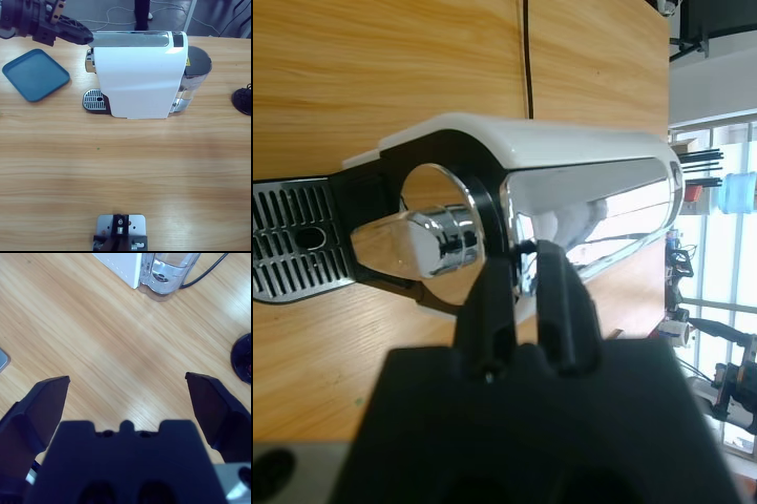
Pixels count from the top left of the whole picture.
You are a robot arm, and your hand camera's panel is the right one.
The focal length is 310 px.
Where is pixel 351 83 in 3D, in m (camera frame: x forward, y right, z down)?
(0.272, -0.128, -0.139)

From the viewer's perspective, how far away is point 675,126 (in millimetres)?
2047

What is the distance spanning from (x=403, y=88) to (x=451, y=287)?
237 millimetres

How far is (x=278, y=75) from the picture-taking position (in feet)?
0.771

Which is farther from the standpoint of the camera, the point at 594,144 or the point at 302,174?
the point at 302,174

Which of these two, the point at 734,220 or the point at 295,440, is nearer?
the point at 295,440

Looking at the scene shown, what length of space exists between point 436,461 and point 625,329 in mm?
791

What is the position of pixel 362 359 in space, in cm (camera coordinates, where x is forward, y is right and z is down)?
(29.0, -13.3, 10.1)

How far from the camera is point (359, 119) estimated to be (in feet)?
0.913

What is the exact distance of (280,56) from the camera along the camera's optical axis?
0.235 m

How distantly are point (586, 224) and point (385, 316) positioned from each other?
229 millimetres

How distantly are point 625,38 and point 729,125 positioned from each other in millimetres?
2086

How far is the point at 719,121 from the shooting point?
209.1cm

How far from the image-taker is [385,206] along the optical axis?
0.612 feet

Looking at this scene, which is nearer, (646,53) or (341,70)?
(341,70)

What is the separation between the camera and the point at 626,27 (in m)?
0.625

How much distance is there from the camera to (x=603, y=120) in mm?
590
